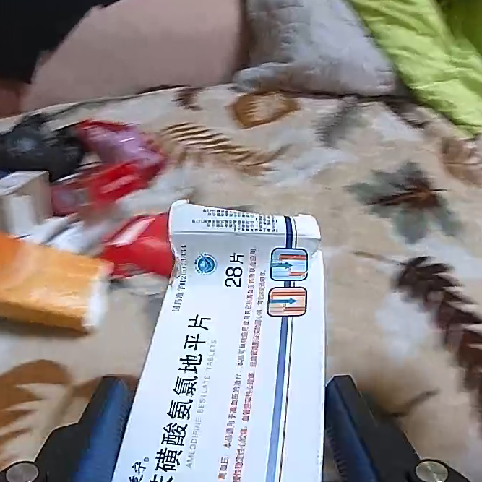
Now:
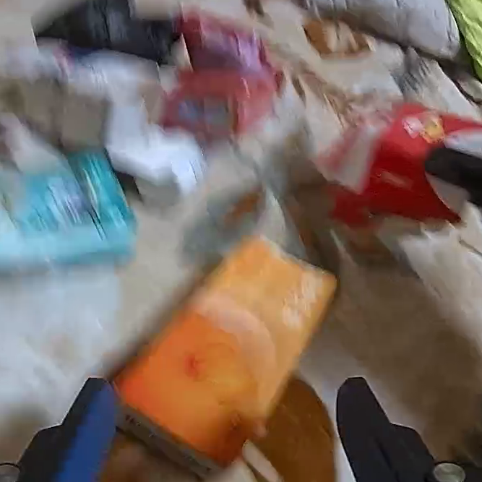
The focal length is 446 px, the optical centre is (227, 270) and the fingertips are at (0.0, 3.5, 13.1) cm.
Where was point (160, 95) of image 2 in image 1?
[49, 191]
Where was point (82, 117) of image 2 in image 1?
out of view
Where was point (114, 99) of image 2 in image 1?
[9, 200]
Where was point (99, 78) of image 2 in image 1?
[2, 186]
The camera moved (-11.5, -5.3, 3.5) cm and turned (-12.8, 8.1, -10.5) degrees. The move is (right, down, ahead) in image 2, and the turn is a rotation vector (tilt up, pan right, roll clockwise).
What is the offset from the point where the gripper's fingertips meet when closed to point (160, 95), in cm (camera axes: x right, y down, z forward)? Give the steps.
Same point in image 1: (49, 191)
Lens distortion: too large to triangulate
Depth ~ 21.2 cm
Right of the camera ~ -3.4 cm
Down from the camera ~ -8.9 cm
Offset = (right, down, depth) - fingertips = (-3.4, -8.9, 21.2) - (0.0, 3.5, 13.1) = (-3.4, -12.4, 8.1) cm
If I closed now, would that point be between the fingertips? no
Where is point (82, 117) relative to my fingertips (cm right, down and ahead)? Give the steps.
Same point in image 1: out of view, so can't triangulate
Depth ~ 21.1 cm
Right of the camera ~ -7.5 cm
Down from the camera ~ -7.9 cm
Offset = (right, down, depth) - fingertips = (-7.5, -7.9, 21.1) - (0.0, 3.5, 13.1) = (-7.5, -11.4, 8.0) cm
If I closed now, would that point be between the fingertips? no
